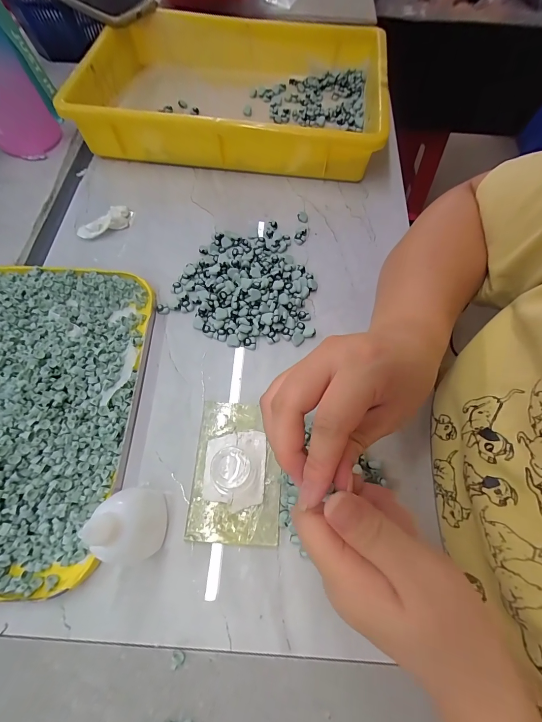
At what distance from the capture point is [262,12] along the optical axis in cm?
56.7

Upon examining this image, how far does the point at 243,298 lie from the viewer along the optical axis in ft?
1.008

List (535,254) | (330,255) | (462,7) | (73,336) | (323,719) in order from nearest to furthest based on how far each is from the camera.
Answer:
(323,719) < (535,254) < (73,336) < (330,255) < (462,7)

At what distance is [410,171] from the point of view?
1.273 meters

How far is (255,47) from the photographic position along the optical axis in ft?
1.449

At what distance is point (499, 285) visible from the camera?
260 mm

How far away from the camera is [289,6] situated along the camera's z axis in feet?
1.803

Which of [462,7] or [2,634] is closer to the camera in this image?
[2,634]

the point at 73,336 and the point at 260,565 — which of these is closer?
the point at 260,565

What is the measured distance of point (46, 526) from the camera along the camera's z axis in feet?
0.775

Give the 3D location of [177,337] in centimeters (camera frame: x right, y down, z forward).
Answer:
(-9.0, -2.3, 30.8)

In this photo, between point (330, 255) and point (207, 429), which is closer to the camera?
point (207, 429)

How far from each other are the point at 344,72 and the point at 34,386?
1.864ft

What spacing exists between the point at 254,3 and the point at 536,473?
2.665 ft

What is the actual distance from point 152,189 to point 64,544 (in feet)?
1.231

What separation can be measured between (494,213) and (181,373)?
297mm

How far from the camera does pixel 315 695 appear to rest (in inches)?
8.03

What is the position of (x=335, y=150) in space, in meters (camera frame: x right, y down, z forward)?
(0.071, -0.233, 0.349)

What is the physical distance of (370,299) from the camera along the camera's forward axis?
321 mm

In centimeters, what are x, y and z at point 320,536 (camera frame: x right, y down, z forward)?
(2.4, 8.4, 15.4)

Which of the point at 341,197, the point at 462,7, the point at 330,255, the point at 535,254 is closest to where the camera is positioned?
the point at 535,254

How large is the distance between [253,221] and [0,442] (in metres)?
0.315

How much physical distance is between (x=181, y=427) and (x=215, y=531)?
0.285 ft
